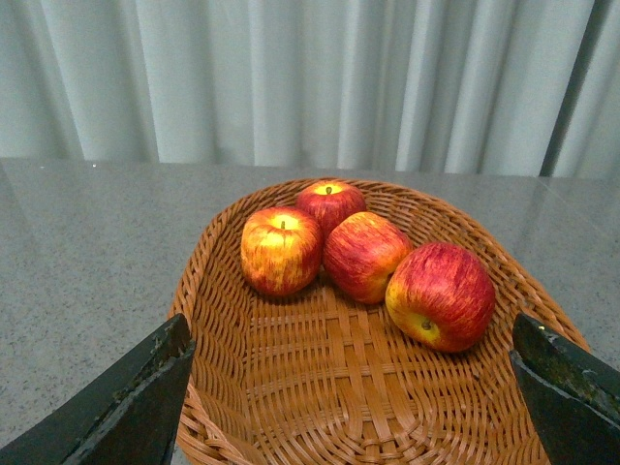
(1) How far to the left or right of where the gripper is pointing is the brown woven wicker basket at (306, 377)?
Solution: 1.1 centimetres to the left
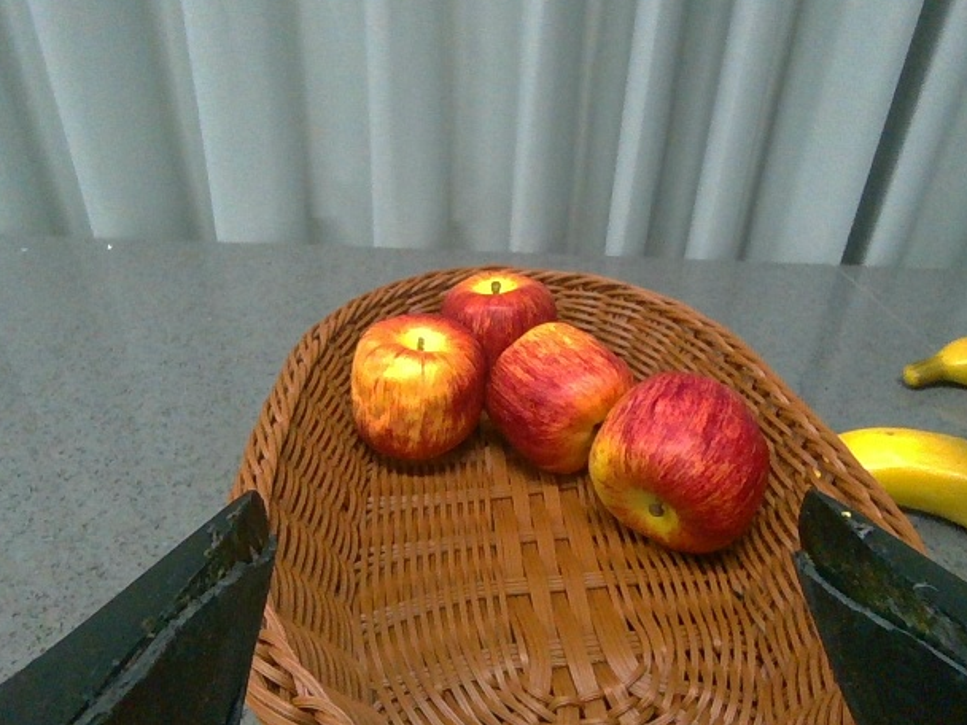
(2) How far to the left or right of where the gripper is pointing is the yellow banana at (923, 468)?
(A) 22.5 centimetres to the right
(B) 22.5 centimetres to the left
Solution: A
